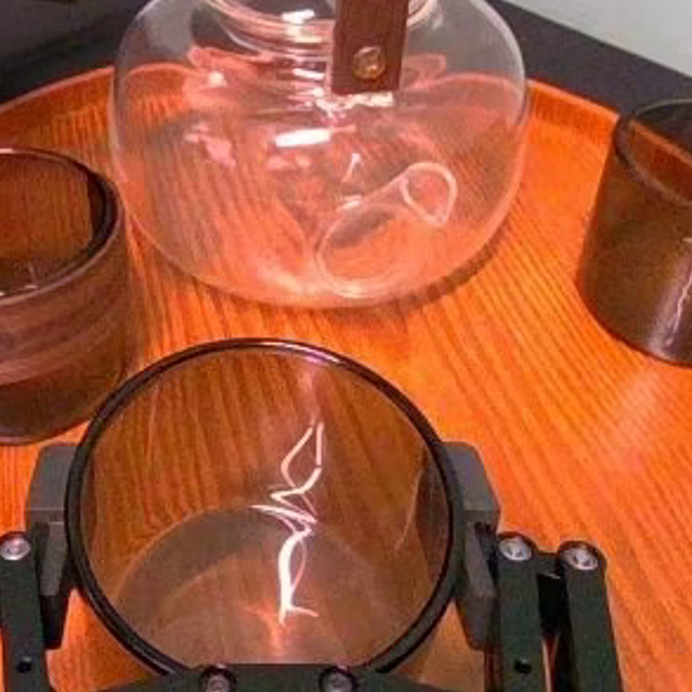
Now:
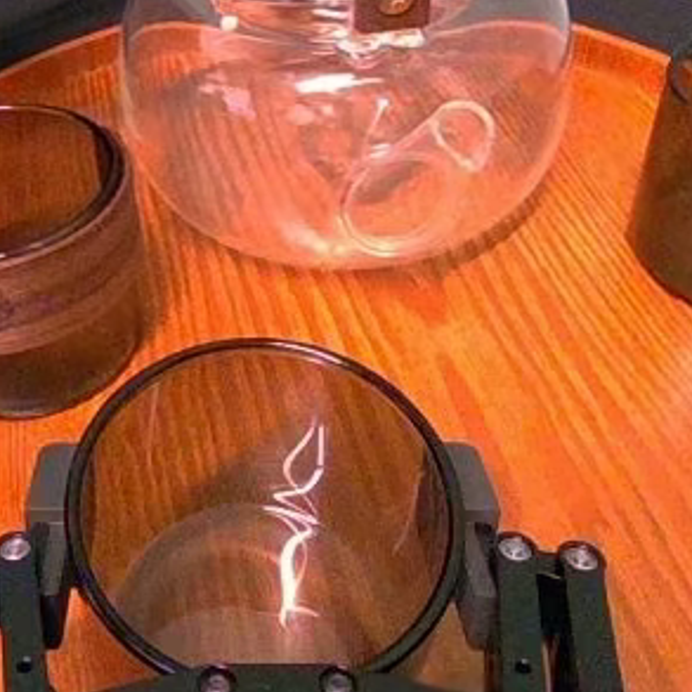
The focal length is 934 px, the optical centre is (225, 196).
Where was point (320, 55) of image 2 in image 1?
[297, 110]
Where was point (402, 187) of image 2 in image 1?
[371, 234]
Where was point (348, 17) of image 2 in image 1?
[325, 79]
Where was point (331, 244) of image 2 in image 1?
[304, 284]
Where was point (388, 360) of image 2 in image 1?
hidden
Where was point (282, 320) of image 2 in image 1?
hidden
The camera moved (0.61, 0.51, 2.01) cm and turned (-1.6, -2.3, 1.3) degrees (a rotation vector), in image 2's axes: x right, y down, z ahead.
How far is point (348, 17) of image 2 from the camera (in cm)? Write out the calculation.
Match in image 1: (325, 79)
Lens distortion: small
Corrected for the turn = (325, 79) rotated by (1.6, 2.3, -1.3) degrees = (361, 49)
Disparity in y = 49 − 17 = 32 px
Pixels from centre = 49 − 196 = -147 px
Depth = (focal length × move down − pixels from centre × move ahead) ÷ disparity = (934 × 0.51 − (-147) × 2.01) ÷ 32 = (476.34 − (-295.47)) ÷ 32 = 771.81 ÷ 32 = 24.1 cm
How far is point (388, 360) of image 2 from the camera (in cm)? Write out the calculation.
Match in image 1: hidden, so can't triangulate
Depth ≈ 25.6 cm
